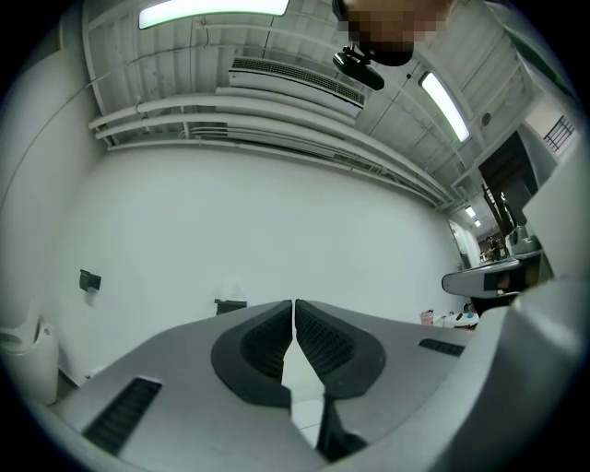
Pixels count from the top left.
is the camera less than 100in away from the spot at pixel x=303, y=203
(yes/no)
Yes
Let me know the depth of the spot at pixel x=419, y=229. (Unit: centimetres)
168.8
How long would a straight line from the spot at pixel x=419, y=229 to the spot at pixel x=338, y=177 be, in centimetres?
150.4
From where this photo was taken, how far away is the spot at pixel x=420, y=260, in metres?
1.384
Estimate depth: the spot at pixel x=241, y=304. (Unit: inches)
26.2
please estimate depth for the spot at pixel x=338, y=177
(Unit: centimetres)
156.6
